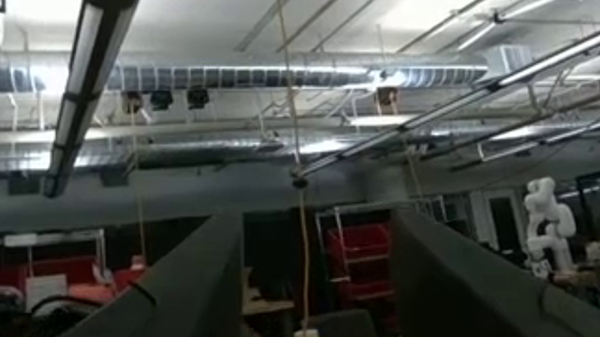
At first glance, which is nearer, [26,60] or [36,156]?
[26,60]

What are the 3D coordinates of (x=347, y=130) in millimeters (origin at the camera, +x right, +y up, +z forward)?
(436, 371, 5771)

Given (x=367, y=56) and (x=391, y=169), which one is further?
(x=391, y=169)

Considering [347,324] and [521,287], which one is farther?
[347,324]

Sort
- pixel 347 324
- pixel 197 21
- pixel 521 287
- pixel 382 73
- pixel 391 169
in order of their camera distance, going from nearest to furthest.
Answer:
pixel 521 287 < pixel 347 324 < pixel 197 21 < pixel 382 73 < pixel 391 169

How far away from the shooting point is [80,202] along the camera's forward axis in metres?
5.380

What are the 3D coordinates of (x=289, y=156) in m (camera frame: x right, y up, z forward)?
(-0.114, 0.124, 5.807)

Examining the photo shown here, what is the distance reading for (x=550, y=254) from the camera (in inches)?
147.91

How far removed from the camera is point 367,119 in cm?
566.9

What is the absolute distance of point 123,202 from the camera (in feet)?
17.903

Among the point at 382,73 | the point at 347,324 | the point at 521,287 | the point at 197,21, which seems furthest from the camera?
the point at 382,73

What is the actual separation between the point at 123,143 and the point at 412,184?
275.8 cm

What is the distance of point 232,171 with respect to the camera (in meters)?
5.748

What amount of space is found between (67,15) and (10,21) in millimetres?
359

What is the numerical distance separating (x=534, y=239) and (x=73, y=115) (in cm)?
286.8

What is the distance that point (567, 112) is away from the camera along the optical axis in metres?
5.702

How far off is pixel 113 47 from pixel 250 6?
1637mm

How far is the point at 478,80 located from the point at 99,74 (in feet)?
12.082

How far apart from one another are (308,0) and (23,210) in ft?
10.563

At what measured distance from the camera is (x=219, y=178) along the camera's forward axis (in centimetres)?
569.3

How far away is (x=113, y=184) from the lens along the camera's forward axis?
5487 millimetres

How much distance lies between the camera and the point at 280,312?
15.375 feet

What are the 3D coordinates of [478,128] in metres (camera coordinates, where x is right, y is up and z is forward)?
(1.683, 0.388, 5.809)
